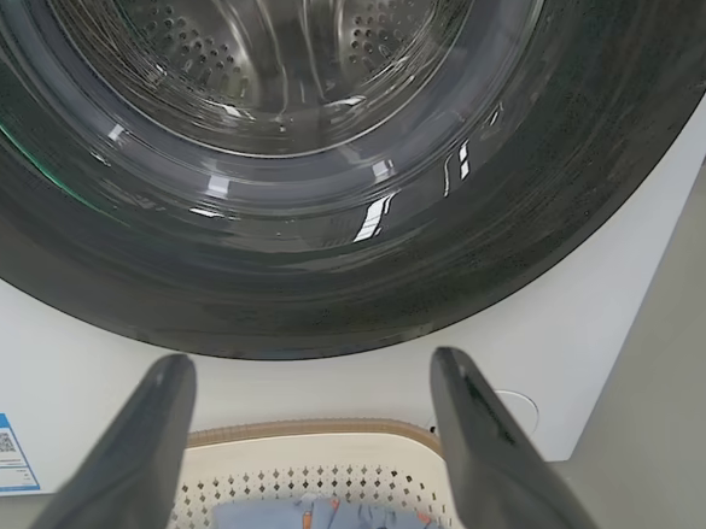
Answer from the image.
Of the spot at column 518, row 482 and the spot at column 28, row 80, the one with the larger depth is the spot at column 28, row 80.
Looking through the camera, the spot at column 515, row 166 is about 35.2cm away.
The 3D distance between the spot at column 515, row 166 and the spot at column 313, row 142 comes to 13.3cm.
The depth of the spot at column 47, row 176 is 32.9cm.
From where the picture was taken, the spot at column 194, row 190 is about 38.3cm away.
